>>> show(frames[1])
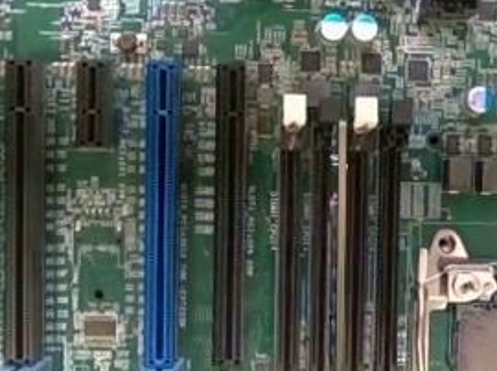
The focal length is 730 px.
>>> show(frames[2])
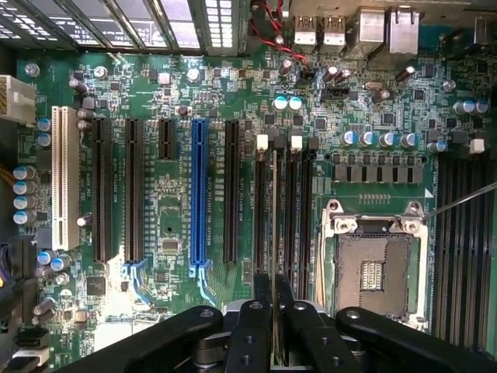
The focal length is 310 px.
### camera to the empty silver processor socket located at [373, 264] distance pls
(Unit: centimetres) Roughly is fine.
20 cm.

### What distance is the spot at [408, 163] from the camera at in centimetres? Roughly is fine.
20 cm.

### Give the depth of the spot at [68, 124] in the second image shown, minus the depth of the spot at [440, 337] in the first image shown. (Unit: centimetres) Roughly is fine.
-4 cm.

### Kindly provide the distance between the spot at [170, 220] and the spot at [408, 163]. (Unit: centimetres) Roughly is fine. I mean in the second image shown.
16 cm.

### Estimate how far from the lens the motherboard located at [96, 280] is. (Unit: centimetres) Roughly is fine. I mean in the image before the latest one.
22 cm.

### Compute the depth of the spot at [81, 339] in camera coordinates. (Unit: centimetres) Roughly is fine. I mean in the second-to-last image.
22 cm.

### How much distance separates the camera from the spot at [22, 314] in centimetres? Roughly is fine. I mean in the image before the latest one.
22 cm.

